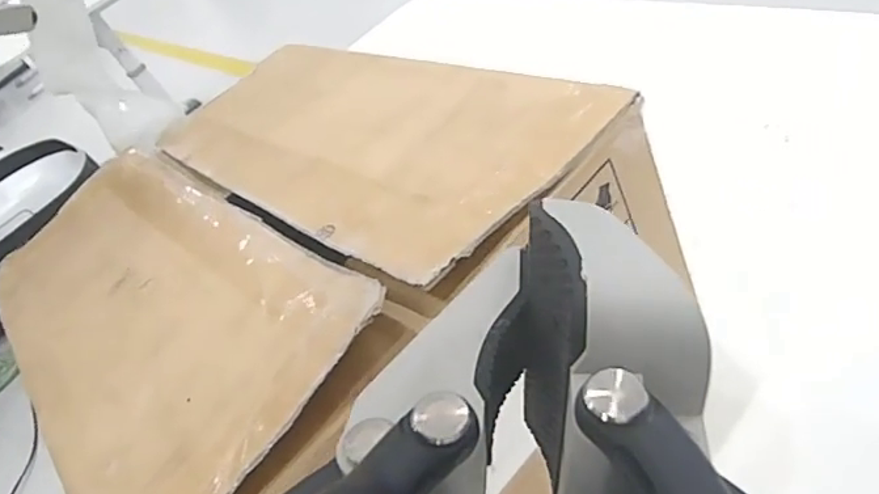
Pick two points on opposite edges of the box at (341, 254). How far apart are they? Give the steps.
Physical size ≈ 24.8 cm
Opposite edges: (48, 445), (601, 86)
Size in pixels = sqrt((601 - 48)^2 + (445 - 86)^2) = 659 px
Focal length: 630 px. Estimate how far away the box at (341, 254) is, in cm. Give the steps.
Distance = focal length * physical size / size in pixels = 630 * 24.8 / 659 = 23.7 cm
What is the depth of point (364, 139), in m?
0.293
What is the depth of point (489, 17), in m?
0.751
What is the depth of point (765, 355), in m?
0.330
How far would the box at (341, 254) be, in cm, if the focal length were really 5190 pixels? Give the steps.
Distance = focal length * physical size / size in pixels = 5190 * 24.8 / 659 = 195.3 cm
